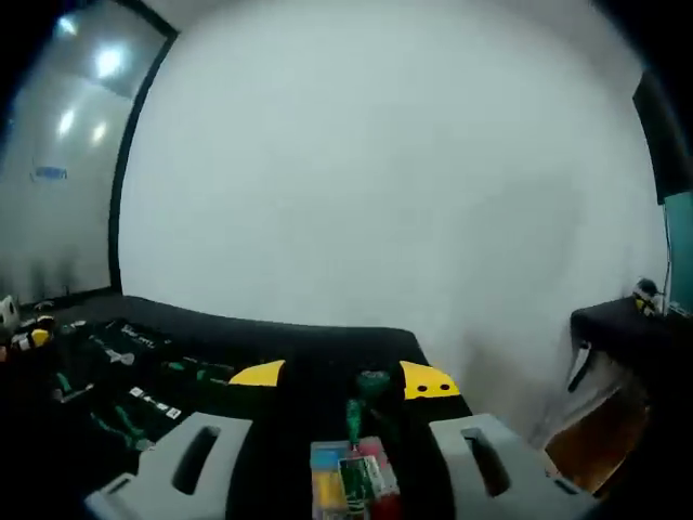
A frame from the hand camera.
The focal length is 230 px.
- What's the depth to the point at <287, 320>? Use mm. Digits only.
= 616
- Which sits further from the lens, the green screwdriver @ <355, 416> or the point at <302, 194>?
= point at <302, 194>
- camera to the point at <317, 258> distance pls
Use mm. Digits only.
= 588
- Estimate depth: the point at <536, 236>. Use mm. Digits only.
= 496
